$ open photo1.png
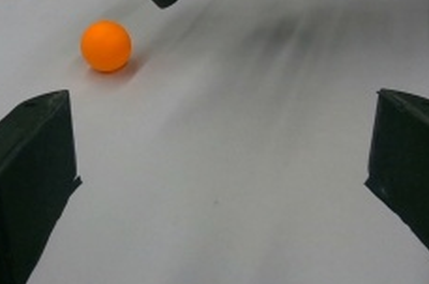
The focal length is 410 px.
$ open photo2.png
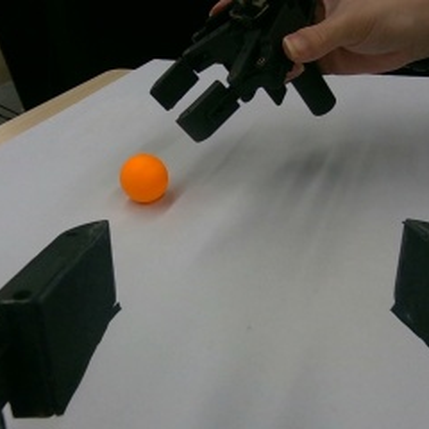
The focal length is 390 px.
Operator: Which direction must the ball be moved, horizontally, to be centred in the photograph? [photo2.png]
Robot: Right
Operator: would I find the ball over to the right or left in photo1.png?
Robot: Left
